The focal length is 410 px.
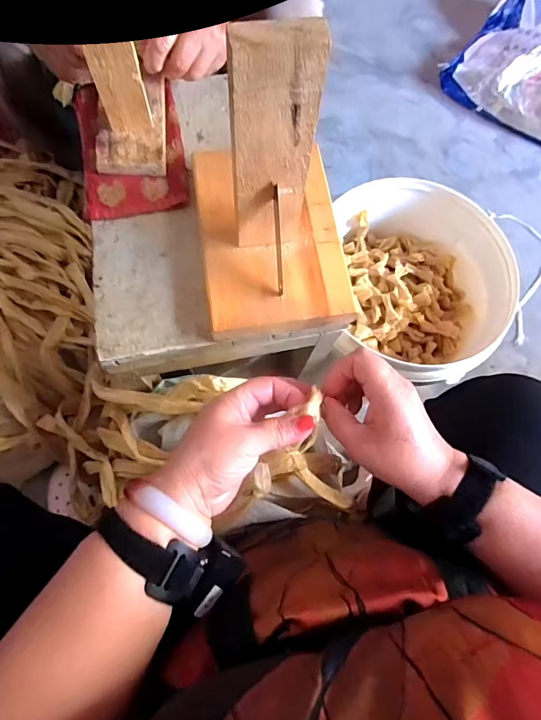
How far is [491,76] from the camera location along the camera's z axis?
40.67 inches

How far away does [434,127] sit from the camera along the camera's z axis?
3.603ft

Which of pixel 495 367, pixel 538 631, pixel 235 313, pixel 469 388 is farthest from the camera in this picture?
pixel 495 367

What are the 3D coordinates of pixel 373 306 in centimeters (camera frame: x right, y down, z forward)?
(15.4, -8.0, 61.1)

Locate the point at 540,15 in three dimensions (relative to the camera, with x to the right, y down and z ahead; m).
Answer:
(0.719, -0.918, 1.084)

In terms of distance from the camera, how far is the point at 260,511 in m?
0.44

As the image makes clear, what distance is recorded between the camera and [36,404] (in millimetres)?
570

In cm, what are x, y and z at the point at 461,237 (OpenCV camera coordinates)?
(30.0, -19.3, 64.1)

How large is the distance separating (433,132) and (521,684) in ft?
4.05

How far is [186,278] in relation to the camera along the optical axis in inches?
16.39

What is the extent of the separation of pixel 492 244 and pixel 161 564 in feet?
1.95

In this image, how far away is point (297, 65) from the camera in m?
0.24

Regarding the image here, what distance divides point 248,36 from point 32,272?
0.45m

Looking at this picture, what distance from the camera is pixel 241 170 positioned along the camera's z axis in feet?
1.01

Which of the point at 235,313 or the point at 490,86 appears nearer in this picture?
the point at 235,313

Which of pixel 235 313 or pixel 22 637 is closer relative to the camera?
pixel 22 637

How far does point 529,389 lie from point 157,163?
46.3cm

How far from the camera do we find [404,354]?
635mm

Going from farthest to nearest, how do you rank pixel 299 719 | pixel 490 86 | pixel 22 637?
pixel 490 86, pixel 22 637, pixel 299 719

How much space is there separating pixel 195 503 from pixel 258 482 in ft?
0.30

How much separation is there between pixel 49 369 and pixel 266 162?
1.382 feet

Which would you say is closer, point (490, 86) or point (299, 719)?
point (299, 719)

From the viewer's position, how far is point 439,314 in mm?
653
